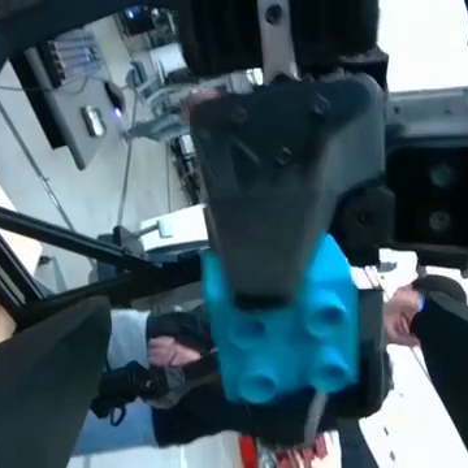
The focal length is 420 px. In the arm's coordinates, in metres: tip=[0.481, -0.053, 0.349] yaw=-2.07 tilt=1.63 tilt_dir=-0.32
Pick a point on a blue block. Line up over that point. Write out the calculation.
Blue block: pixel (289, 349)
Where the gripper would land: left of the image
Gap right in the image ≈ 0.003 m
Gap up in the image ≈ -0.018 m
Image right, in the arm's axes = (cos(yaw), sin(yaw)) = (cos(-2.07), sin(-2.07)) = (-0.479, -0.878)
Image up, in the arm's axes = (-sin(yaw), cos(yaw)) = (0.878, -0.479)
Move = gap right × image right + gap up × image up = 0.003 × (-0.479, -0.878) + (-0.018) × (0.878, -0.479) = (-0.017, 0.006) m
Target = tip + move = (0.481, -0.053) + (-0.017, 0.006) = (0.464, -0.047) m
Length of the move = √((-0.017)² + 0.006²) = 0.018 m
Already lined up (within 0.02 m)? 0.018 < 0.02, so yes
